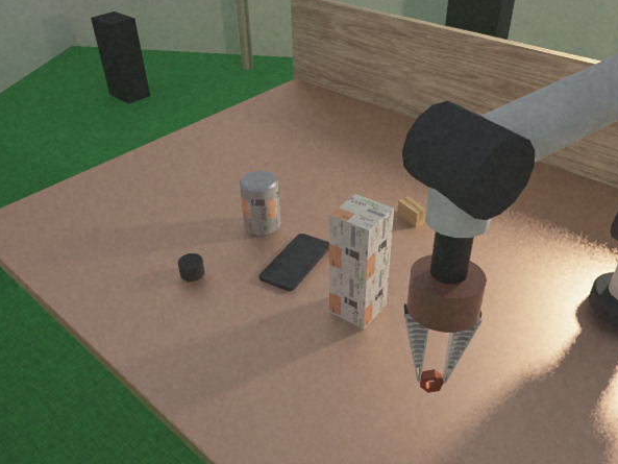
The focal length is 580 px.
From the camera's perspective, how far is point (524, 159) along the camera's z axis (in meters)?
0.536

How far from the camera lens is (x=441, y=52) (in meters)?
1.406

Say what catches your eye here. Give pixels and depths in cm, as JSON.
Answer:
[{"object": "cap", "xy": [191, 267], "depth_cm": 103.2}, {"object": "block", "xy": [412, 211], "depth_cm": 115.5}, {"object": "nut", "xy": [431, 385], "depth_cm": 73.3}, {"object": "phone", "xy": [294, 262], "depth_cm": 107.1}]

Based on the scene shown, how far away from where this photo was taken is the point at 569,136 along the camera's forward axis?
57.5cm

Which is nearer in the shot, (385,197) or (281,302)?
(281,302)

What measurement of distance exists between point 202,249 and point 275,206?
0.164 m

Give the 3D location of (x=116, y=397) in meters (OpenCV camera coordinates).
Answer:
(-0.628, 0.540, 1.879)

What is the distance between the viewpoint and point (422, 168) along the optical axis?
560mm

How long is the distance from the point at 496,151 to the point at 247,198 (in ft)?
2.162

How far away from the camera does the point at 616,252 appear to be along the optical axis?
1.085 meters

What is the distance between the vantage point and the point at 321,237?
45.04 inches

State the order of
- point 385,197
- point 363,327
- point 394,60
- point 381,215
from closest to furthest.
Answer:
point 381,215 → point 363,327 → point 385,197 → point 394,60

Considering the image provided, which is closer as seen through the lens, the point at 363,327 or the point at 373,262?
the point at 373,262

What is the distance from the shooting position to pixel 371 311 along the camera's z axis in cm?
94.1

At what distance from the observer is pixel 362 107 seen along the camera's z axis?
1611 mm

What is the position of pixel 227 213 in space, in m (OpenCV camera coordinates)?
(-0.171, -0.039, 1.218)

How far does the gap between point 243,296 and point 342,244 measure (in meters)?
0.237

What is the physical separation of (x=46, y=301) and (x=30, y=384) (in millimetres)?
1102
